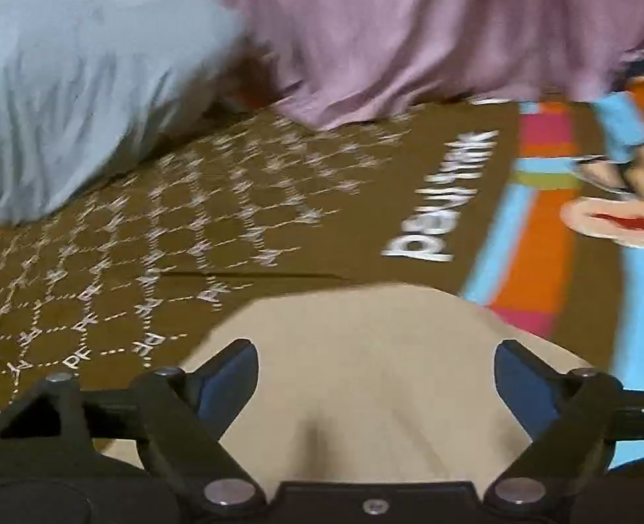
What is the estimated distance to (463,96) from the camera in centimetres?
109.4

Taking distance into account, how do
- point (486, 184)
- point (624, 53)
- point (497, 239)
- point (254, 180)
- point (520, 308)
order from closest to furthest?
point (520, 308) → point (497, 239) → point (486, 184) → point (254, 180) → point (624, 53)

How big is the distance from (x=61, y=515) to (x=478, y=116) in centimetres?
94.7

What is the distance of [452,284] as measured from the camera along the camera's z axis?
18.20 inches

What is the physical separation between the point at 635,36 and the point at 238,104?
106.9cm

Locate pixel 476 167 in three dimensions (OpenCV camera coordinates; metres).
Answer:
(0.220, -0.135, 0.679)

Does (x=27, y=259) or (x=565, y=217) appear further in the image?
(x=27, y=259)

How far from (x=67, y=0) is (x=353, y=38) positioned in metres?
0.70

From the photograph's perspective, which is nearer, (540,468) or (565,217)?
(540,468)

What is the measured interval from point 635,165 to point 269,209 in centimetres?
53.2

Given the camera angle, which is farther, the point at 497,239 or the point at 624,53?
the point at 624,53

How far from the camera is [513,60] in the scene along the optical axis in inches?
42.15

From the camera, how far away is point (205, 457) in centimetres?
6.9

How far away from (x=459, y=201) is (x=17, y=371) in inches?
21.71

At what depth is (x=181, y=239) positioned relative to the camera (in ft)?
2.16

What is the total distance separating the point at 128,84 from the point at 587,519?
1.04 meters

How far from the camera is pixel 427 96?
102.9 cm

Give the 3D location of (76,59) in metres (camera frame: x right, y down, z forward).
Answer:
(-0.518, -0.402, 0.871)

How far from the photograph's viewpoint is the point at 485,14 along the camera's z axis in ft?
3.38

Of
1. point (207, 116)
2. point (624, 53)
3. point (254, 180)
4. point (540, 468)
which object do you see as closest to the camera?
point (540, 468)

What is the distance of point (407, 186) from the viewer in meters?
0.68

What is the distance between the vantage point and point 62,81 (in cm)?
84.6

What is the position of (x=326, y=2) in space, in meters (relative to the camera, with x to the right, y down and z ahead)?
(0.000, -0.651, 1.131)
